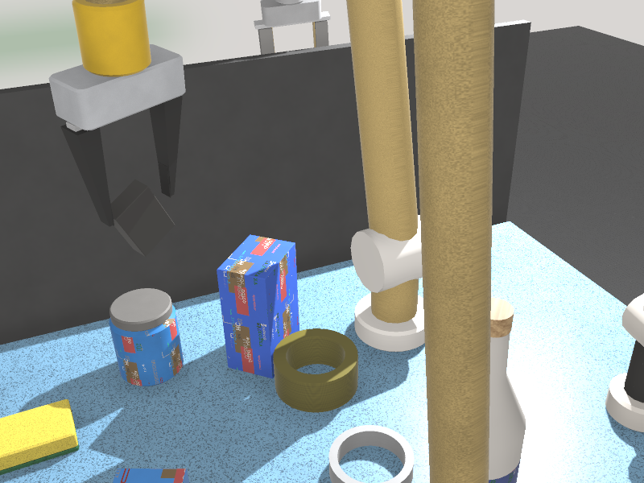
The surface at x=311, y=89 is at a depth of 103.5 cm.
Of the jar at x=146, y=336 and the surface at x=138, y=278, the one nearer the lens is the jar at x=146, y=336.
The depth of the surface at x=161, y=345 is 89.2 cm.
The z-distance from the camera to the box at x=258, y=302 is 86.9 cm.
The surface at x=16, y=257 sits 97.9 cm from the camera.
